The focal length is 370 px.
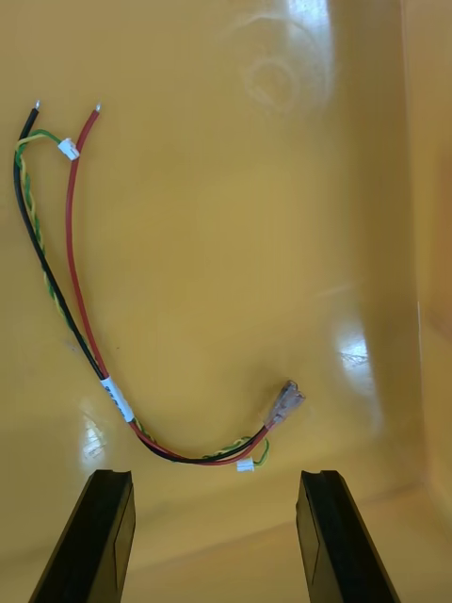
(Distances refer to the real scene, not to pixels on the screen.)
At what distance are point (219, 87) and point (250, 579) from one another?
232mm

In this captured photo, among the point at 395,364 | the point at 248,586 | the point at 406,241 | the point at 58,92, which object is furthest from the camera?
the point at 248,586

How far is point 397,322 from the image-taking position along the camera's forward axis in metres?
0.165

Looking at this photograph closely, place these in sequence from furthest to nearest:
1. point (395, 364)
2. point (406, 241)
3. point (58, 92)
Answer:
point (395, 364) > point (406, 241) > point (58, 92)

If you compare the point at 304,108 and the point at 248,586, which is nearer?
the point at 304,108

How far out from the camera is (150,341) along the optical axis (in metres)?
0.152

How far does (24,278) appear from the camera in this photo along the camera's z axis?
13.6cm

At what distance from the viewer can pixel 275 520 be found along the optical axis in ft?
0.670

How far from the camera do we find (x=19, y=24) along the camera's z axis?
0.353 feet

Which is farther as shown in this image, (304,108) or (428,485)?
(428,485)

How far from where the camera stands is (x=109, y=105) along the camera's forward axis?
0.389ft

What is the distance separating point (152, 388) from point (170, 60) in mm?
123

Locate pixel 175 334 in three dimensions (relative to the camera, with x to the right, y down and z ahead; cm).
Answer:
(-1.7, 1.3, 15.3)

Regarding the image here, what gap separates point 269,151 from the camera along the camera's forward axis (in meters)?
0.131

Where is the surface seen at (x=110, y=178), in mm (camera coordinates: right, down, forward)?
(-37, -42, 127)

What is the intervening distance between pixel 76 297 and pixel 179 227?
0.047m

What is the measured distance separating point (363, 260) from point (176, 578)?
0.635ft

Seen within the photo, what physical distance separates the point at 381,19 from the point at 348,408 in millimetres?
156

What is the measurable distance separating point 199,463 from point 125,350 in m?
0.069

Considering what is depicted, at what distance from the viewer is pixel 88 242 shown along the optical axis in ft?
0.440

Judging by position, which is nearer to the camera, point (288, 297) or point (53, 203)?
point (53, 203)

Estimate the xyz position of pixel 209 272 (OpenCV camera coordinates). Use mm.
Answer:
(-3, -11, 145)

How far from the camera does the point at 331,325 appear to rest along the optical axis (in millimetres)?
161
